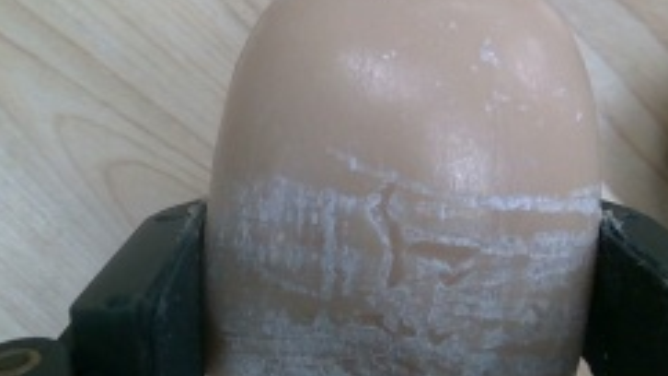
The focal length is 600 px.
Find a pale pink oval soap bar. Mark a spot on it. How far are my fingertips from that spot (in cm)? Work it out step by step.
Where the fingertips would meet: at (404, 269), depth ≈ 11.2 cm
Pale pink oval soap bar: at (401, 230), depth ≈ 7.3 cm
Ahead = object depth - fingertip depth = 7.3 - 11.2 = -3.9 cm
Right of the fingertips ≈ -0.4 cm
Down from the fingertips ≈ -0.8 cm
Total distance = √(ahead² + right² + down²) = √((-3.9)² + (-0.4)² + (-0.8)²) = 4.0 cm
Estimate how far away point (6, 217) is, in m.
0.14
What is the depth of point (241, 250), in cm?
7.9
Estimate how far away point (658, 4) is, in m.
0.14
